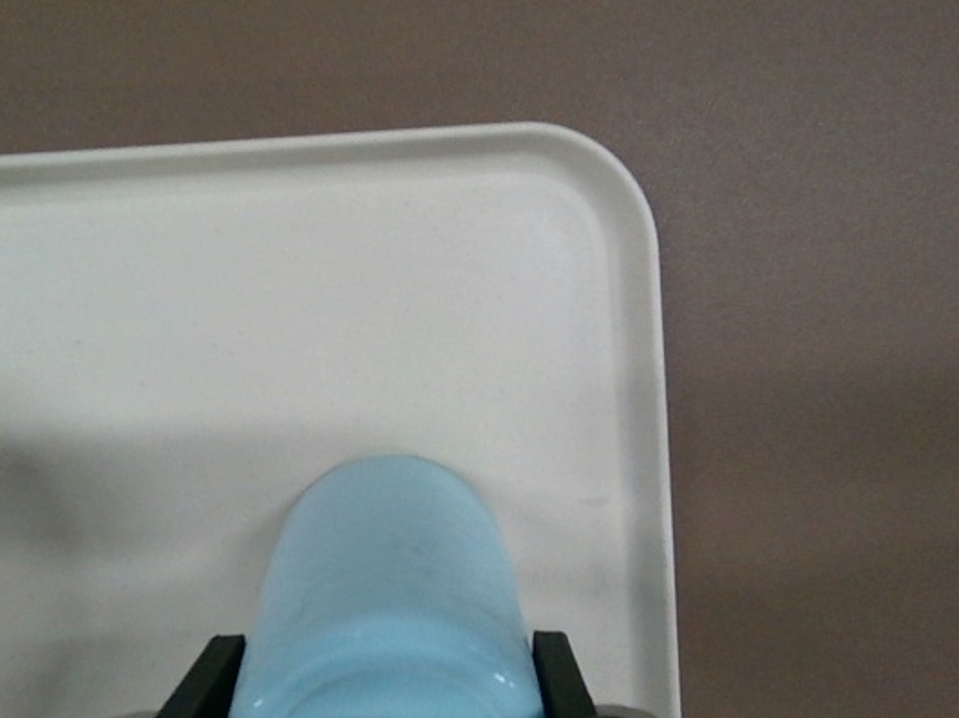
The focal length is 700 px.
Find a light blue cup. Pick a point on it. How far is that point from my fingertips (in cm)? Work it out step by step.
Where the fingertips would meet: at (390, 663), depth ≈ 16.4 cm
Light blue cup: at (386, 706), depth ≈ 11.8 cm
Ahead = object depth - fingertip depth = 11.8 - 16.4 = -4.6 cm
Right of the fingertips ≈ 0.2 cm
Down from the fingertips ≈ -1.0 cm
Straight-line distance = sqrt(ahead^2 + right^2 + down^2) = sqrt((-4.6)^2 + 0.2^2 + (-1.0)^2) = 4.7 cm
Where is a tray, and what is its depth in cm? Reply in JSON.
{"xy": [142, 340], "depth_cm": 18.4}
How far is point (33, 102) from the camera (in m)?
0.178
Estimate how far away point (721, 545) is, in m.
0.205
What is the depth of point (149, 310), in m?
0.183
